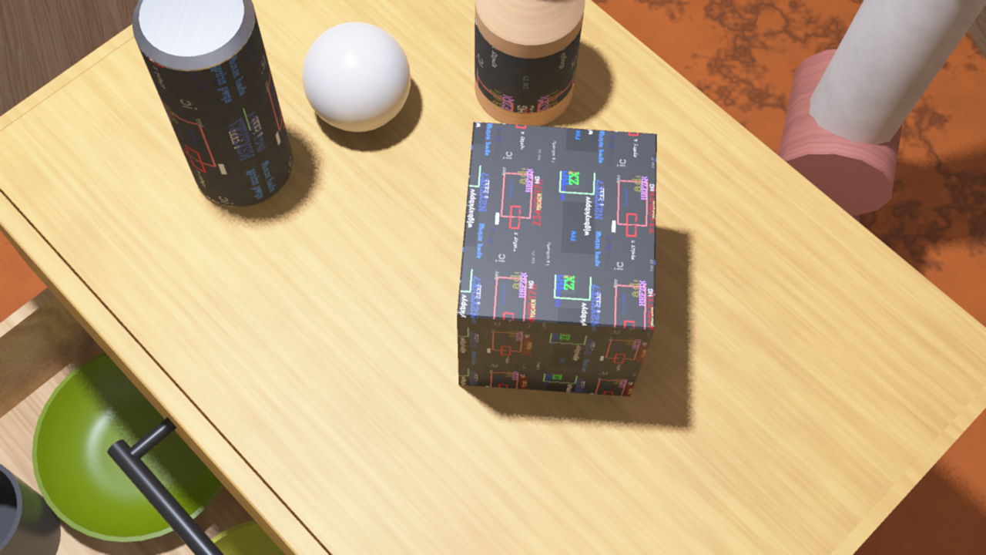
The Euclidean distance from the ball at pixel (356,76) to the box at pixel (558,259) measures 157 mm.
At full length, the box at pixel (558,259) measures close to 128 mm.
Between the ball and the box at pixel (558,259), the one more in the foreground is the box.
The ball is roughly 55 mm across.
